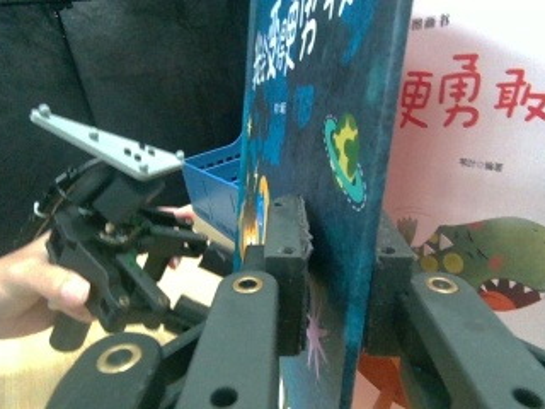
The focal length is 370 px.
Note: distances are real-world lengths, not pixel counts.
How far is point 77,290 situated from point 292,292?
17.9 centimetres

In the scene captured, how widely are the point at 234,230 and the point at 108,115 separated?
0.921m

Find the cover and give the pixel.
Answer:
(322, 109)

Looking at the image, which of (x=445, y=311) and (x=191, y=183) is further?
(x=191, y=183)

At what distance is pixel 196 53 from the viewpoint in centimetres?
128.6

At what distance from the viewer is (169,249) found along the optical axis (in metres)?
0.282

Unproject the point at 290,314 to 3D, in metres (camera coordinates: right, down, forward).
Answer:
(0.004, 0.023, 0.078)

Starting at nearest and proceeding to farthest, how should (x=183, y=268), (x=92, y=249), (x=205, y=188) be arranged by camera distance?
1. (x=92, y=249)
2. (x=183, y=268)
3. (x=205, y=188)

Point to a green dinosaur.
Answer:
[493, 247]

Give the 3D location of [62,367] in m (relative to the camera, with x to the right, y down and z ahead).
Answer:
(-0.187, 0.145, 0.337)

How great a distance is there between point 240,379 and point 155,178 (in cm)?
20.2

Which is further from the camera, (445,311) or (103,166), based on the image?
(103,166)

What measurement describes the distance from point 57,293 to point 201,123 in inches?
47.80

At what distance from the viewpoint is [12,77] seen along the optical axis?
1062 mm

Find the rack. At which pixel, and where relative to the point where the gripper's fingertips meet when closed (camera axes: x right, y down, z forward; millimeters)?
[212, 183], offset (-93, -34, 377)

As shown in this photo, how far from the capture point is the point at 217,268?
304mm

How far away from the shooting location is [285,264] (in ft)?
0.249

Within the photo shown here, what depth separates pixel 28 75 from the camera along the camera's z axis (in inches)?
42.49

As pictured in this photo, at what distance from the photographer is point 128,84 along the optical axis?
3.984 ft

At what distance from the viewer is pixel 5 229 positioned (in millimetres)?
1131
